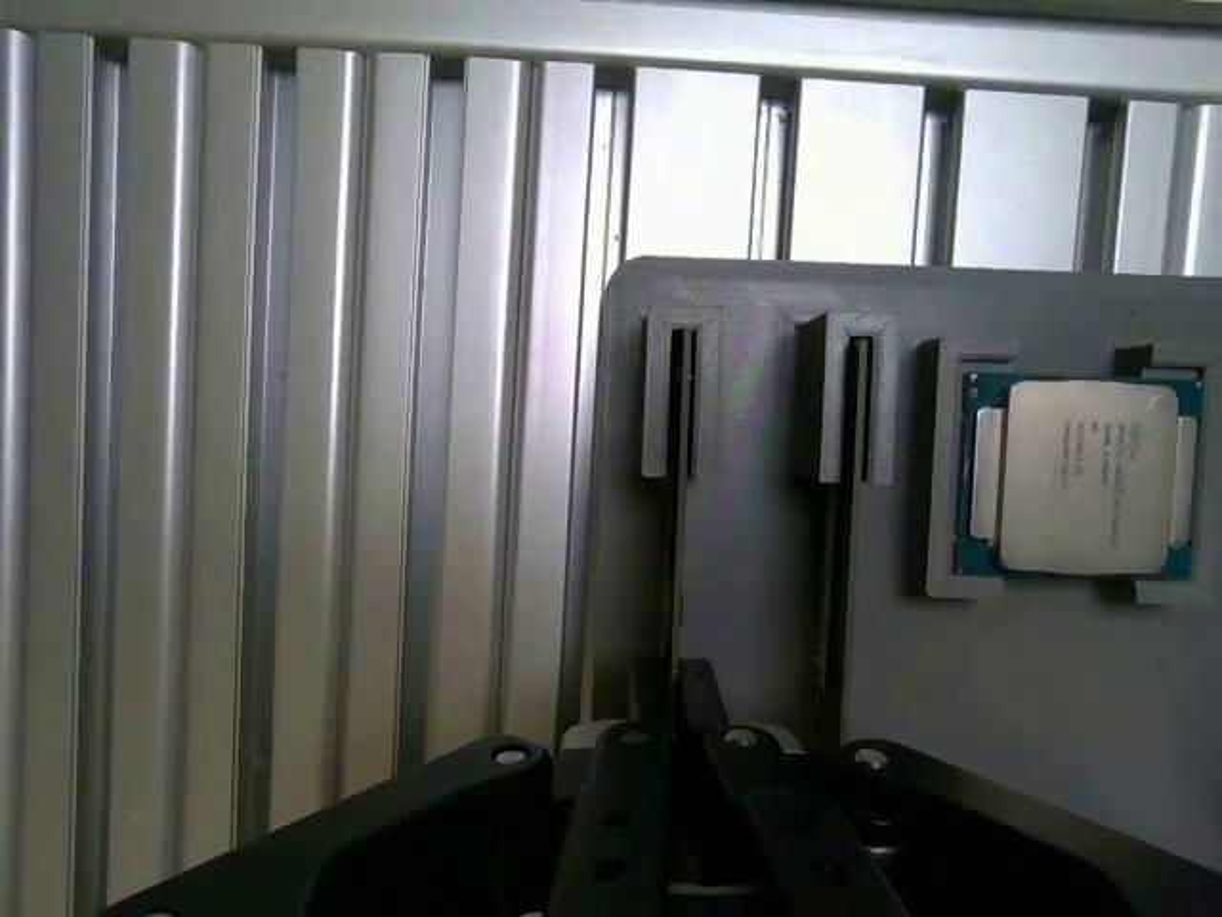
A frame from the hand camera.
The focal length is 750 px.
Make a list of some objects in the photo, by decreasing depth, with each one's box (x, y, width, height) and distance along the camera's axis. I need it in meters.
1. gray plastic tray: [586, 260, 636, 607], 0.175 m
2. silver computer processor: [999, 380, 181, 195], 0.161 m

